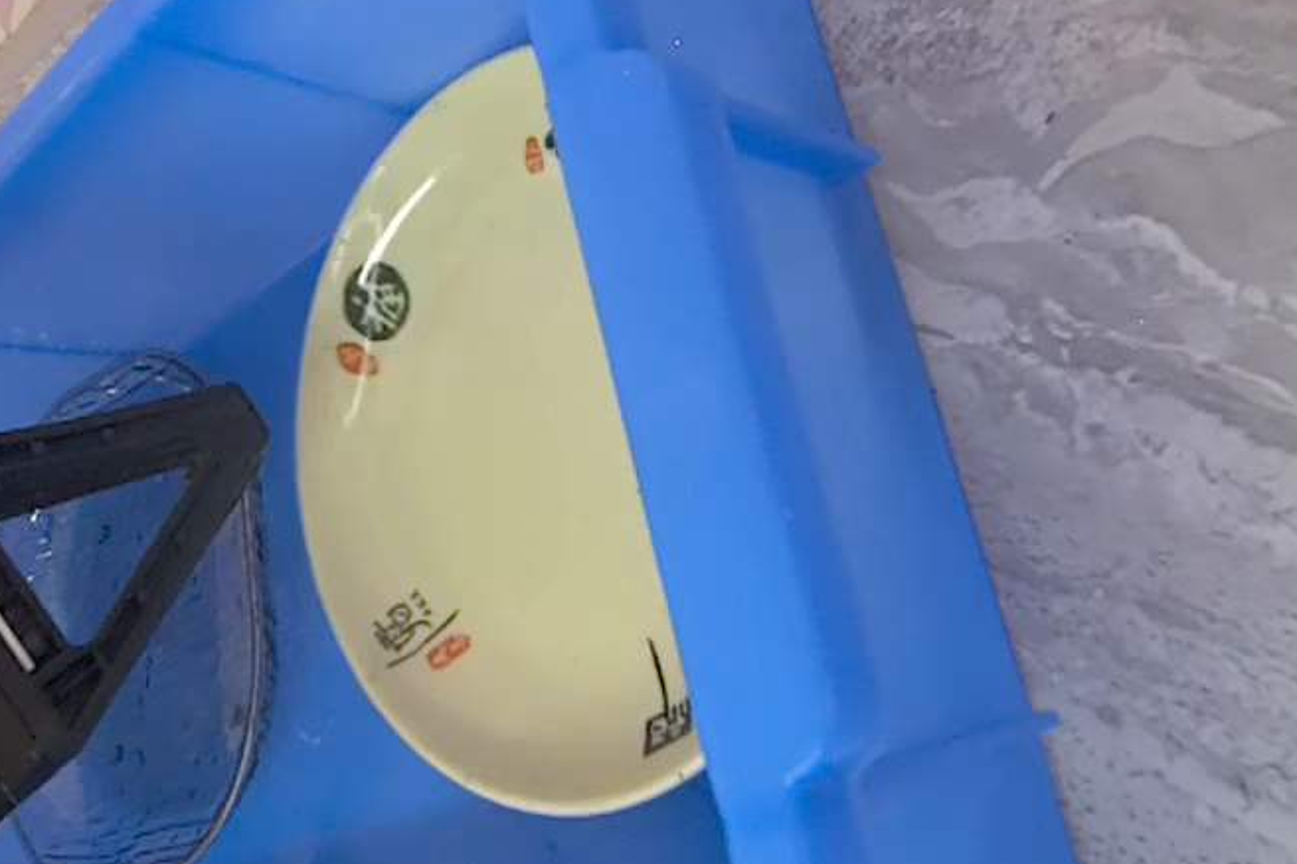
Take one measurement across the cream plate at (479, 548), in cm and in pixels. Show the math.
True span: about 14.9 cm
Edges: (386, 152), (544, 813)
Span in pixels = sqrt((544 - 386)^2 + (813 - 152)^2) = 680 px
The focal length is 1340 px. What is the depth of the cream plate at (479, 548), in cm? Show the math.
Depth = focal length * true span / span in pixels = 1340 * 14.9 / 680 = 29.4 cm
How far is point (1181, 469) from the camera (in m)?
0.217
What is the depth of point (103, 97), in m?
0.283
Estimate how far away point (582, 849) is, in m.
0.293
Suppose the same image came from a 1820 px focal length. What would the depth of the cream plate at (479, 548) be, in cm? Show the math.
Depth = focal length * true span / span in pixels = 1820 * 14.9 / 680 = 39.9 cm
